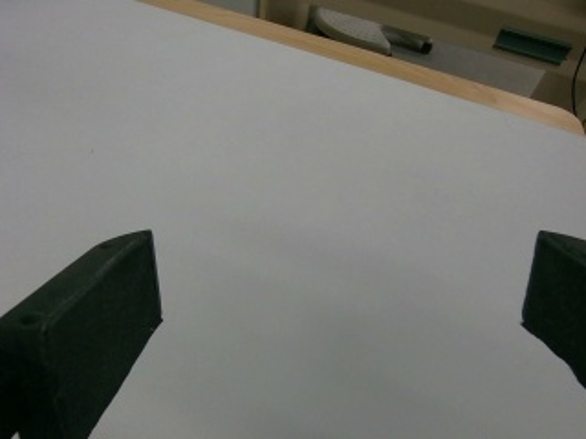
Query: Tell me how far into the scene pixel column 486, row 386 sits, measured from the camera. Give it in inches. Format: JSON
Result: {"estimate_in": 6.6}
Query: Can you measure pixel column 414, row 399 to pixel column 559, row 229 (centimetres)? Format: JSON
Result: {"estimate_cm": 16.2}
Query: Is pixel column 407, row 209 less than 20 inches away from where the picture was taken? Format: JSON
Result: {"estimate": true}
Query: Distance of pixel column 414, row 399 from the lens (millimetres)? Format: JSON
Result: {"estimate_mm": 162}
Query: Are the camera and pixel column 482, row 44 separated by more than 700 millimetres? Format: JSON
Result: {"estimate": true}
